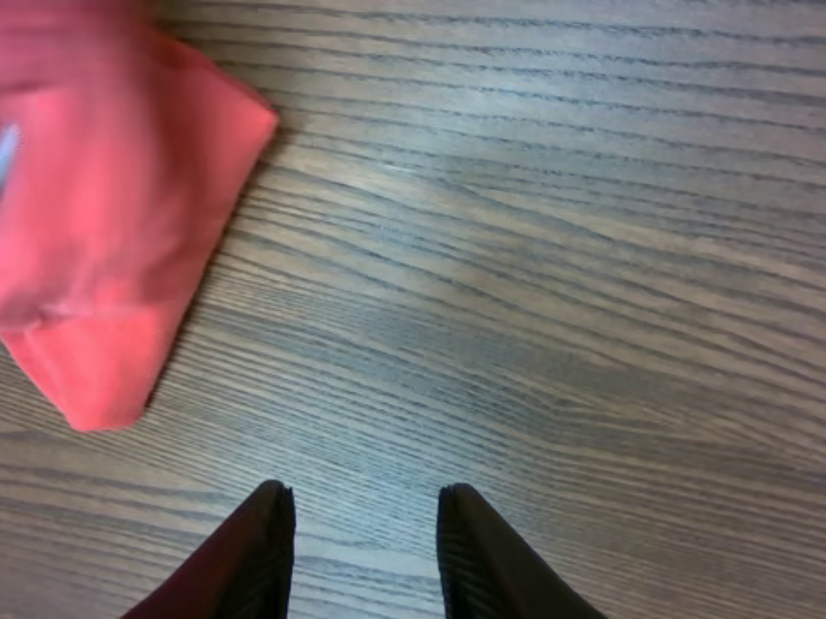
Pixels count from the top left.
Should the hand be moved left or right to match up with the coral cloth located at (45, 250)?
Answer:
Hmm, left.
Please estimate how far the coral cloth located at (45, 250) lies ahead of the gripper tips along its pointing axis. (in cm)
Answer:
10.1 cm forward.
